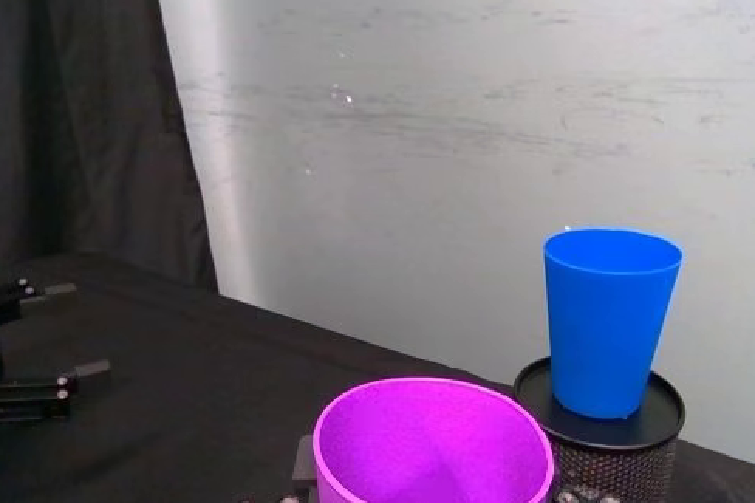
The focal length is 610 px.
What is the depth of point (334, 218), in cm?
94.4
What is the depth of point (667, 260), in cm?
29.0
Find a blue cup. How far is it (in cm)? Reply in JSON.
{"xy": [607, 276], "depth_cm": 26.1}
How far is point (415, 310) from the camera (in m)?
0.910
